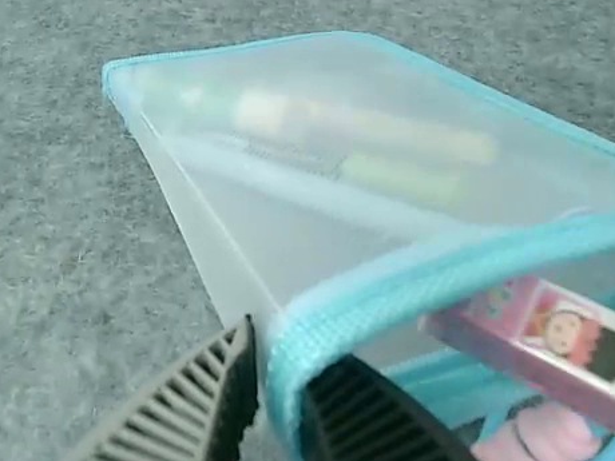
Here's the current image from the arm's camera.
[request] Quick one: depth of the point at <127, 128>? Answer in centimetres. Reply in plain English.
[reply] Close to 26.9 cm.
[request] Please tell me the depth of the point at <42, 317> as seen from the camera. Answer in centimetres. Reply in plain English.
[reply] I'd estimate 21.4 cm.
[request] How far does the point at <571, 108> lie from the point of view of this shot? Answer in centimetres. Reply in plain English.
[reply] Roughly 29.3 cm.
